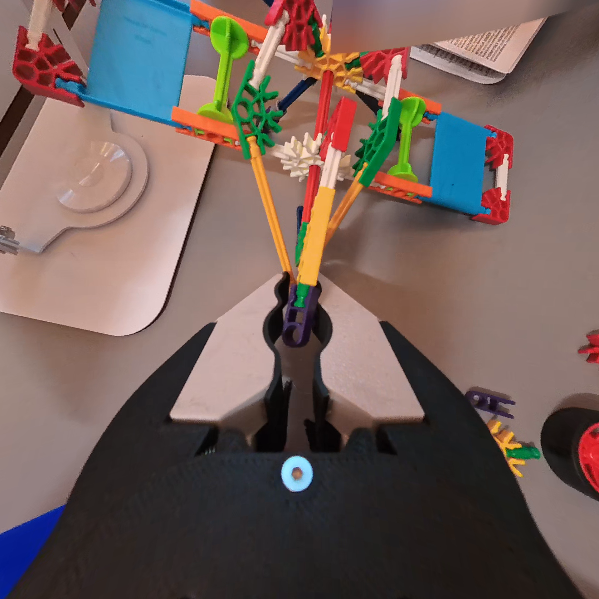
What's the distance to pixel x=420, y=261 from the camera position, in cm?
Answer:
Maybe 17.0 centimetres.
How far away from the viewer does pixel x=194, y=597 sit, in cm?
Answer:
Close to 3.6 centimetres.
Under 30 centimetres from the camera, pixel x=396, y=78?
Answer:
Yes.
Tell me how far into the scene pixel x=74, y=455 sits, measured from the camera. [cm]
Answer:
I'd estimate 15.8 centimetres.
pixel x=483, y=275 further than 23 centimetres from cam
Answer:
No.
